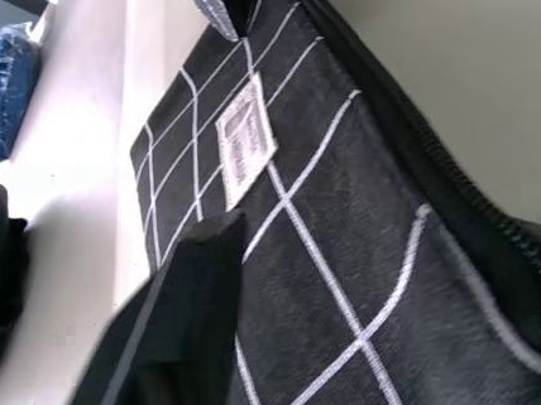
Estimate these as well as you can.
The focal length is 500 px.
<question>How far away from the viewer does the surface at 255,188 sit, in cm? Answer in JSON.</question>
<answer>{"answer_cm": 15.8}</answer>
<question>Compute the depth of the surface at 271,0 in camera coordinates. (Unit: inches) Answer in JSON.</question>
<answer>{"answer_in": 7.3}</answer>
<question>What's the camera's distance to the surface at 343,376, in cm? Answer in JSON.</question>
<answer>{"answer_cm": 11.5}</answer>
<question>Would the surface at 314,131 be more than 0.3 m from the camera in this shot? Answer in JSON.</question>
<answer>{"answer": false}</answer>
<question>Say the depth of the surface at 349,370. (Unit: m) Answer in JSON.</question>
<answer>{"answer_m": 0.114}</answer>
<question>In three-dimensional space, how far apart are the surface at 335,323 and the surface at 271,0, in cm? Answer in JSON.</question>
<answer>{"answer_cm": 12.4}</answer>
